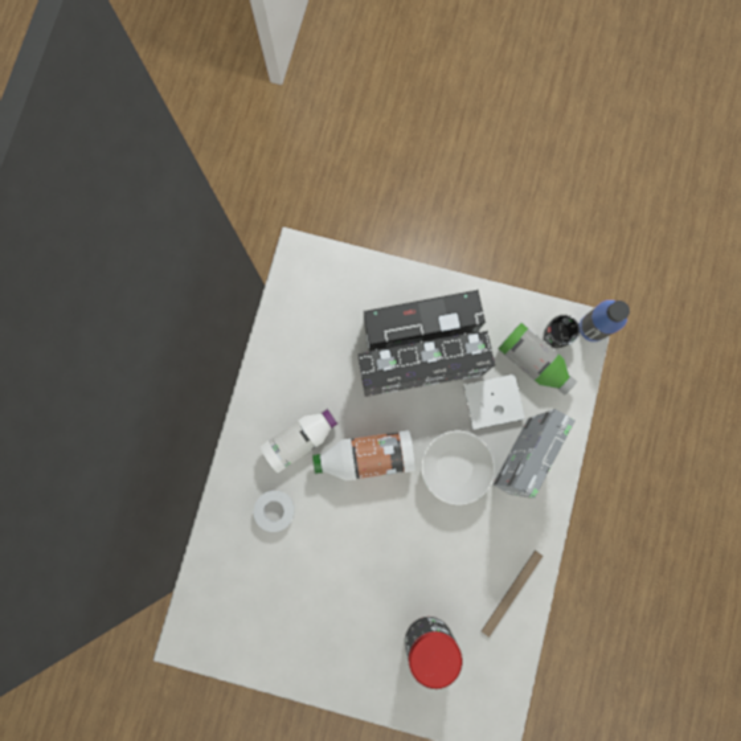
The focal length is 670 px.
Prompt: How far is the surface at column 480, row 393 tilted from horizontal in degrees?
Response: 0

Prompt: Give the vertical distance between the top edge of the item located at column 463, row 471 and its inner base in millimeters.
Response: 40

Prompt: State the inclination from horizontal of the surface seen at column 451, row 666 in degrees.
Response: 1

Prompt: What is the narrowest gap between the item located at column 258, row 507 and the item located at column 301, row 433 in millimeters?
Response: 28

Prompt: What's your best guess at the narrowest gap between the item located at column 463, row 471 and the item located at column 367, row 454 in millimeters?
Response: 11

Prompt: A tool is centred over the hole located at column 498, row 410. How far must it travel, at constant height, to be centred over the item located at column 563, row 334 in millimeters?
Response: 157

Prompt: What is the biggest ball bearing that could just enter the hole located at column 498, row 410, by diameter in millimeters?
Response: 17

